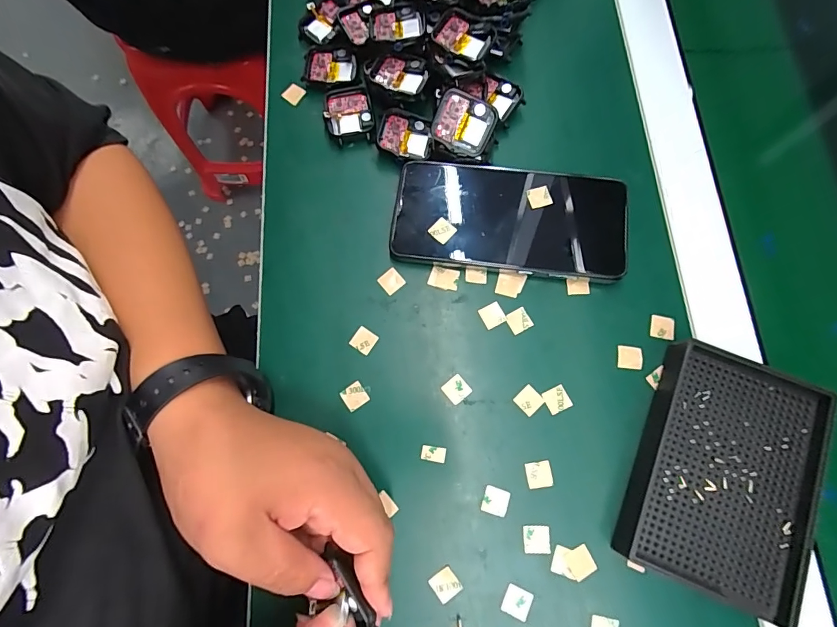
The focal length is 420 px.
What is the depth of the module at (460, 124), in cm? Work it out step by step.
Edge pixels: (434, 114), (491, 141)
True span across the line of sight ≈ 4.6 cm
Apparent span = √((491 − 434)² + (141 − 114)²) = 63 px
Depth = focal length × true span / apparent span = 420 × 4.6 / 63 = 30.7 cm
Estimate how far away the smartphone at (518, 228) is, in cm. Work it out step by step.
Edge pixels: (394, 209), (627, 233)
True span across the line of sight ≈ 16.9 cm
Apparent span = √((627 − 394)² + (233 − 209)²) = 234 px
Depth = focal length × true span / apparent span = 420 × 16.9 / 234 = 30.3 cm
